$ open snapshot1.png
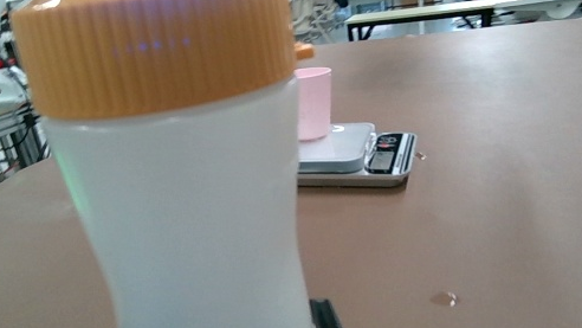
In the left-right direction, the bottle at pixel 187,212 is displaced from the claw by 0.004 meters left.
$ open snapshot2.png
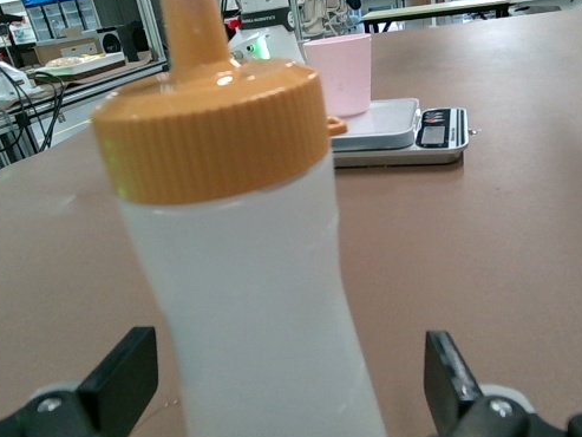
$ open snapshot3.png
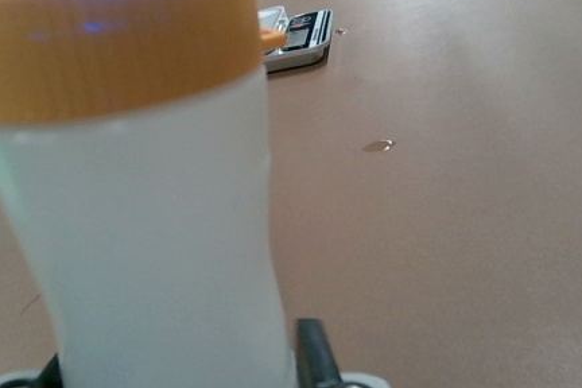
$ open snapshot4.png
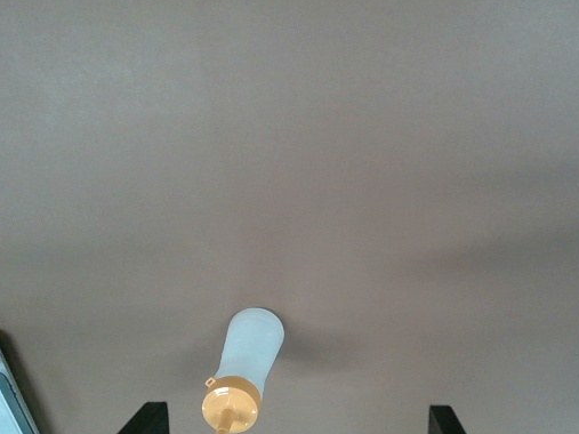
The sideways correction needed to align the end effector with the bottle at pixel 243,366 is 0.075 meters left.
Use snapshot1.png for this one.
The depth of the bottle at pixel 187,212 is 0.079 meters.
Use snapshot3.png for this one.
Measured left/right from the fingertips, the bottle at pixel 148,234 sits 0.006 meters left.
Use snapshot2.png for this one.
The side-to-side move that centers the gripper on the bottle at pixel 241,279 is 0.008 meters left.
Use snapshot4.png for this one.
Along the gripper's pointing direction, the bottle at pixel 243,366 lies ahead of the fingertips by 0.275 meters.
